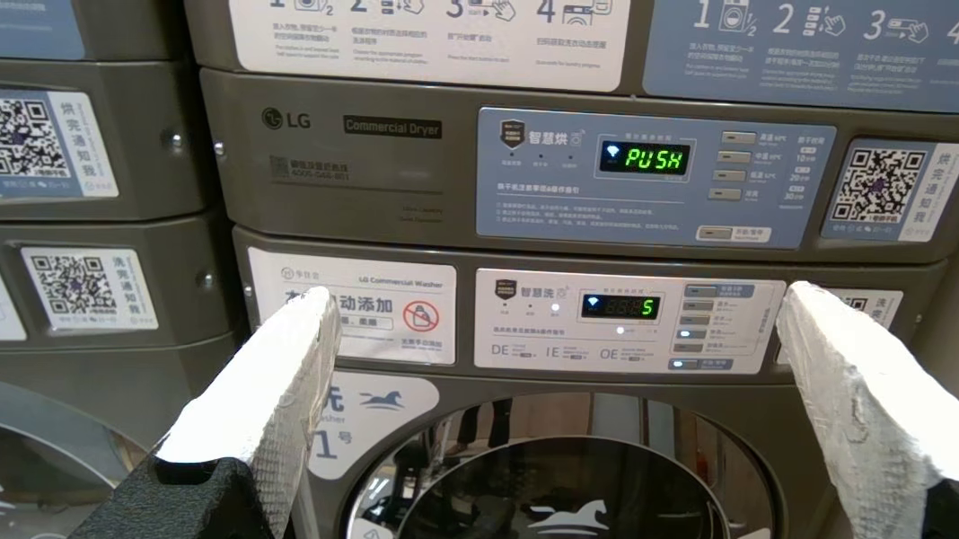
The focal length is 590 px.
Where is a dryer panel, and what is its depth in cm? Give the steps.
Pixel: (655, 174)
Opposite edges: (600, 255), (609, 97)
Apparent size = √((609 − 600)² + (255 − 97)²) = 158 px
Physical size ≈ 12.6 cm
Distance from the camera = focal length × physical size ÷ apparent size = 590 × 12.6 ÷ 158 = 47.1 cm
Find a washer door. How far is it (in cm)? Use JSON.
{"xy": [565, 531], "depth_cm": 70.4}
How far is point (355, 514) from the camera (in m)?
0.678
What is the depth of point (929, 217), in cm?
49.9
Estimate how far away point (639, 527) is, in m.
0.703
